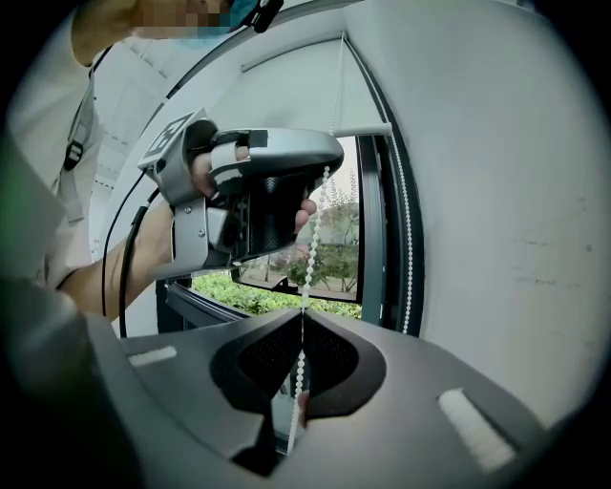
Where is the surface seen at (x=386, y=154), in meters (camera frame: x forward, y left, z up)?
(0.237, -0.155, 0.170)

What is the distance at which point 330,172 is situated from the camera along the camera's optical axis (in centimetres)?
12.7

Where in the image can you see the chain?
(314,239)

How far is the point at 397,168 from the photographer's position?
0.646 feet

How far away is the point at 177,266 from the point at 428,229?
282 mm

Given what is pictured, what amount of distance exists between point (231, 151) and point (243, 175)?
25mm

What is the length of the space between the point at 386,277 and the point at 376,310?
0.183 ft

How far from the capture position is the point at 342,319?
69 mm

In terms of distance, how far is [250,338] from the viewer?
49 millimetres

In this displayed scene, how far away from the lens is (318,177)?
13.6 centimetres

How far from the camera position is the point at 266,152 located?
0.105m

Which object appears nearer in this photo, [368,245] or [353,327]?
[353,327]

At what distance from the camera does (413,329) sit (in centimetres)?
14.8

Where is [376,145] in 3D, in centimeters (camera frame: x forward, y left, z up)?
(26.1, -15.1, 20.7)

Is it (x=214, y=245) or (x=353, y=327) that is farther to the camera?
(x=214, y=245)

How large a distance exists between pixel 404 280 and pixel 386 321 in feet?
0.290

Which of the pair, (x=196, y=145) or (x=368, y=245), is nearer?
(x=196, y=145)

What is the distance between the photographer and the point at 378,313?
0.200m
